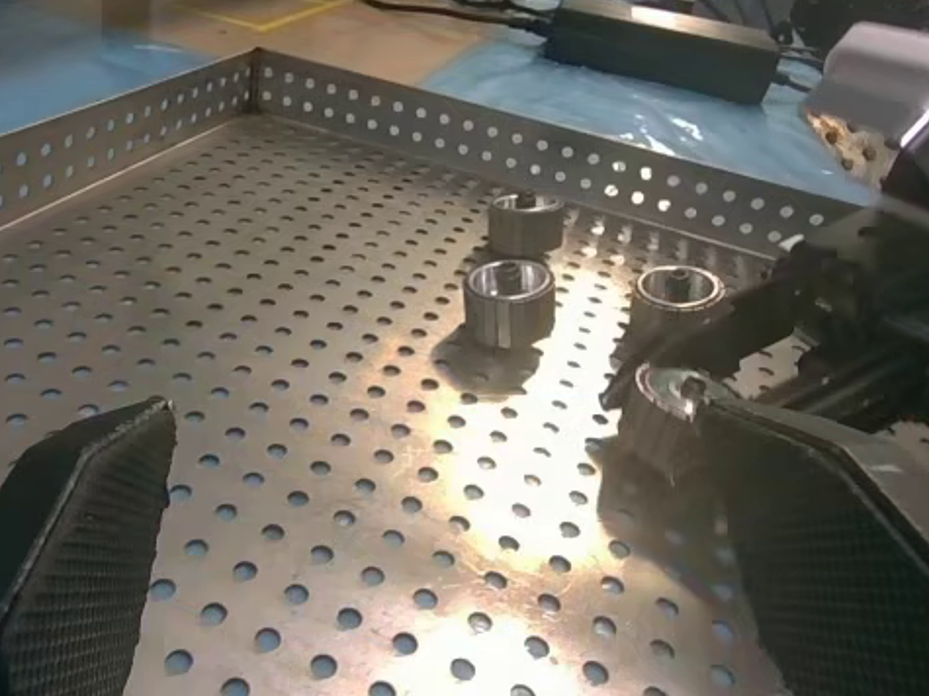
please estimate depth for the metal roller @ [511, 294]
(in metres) about 0.314m
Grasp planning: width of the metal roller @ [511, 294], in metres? about 0.034m
